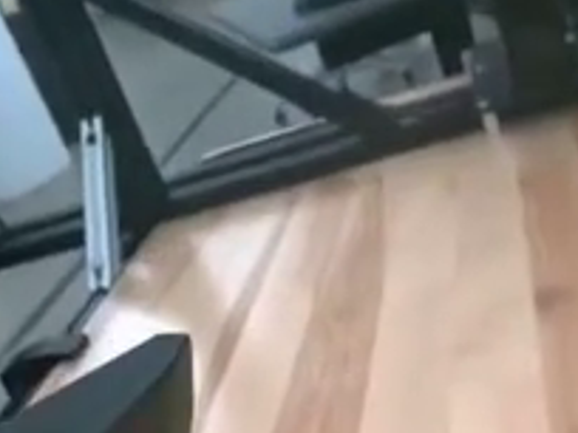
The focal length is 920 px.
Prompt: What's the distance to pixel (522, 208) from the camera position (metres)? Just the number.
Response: 0.58

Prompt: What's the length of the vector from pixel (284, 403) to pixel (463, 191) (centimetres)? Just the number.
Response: 24

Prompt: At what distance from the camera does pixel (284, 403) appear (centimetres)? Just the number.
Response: 47

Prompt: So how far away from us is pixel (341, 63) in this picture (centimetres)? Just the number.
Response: 111

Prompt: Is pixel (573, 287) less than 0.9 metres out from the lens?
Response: yes

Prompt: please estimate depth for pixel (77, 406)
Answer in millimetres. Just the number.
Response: 85

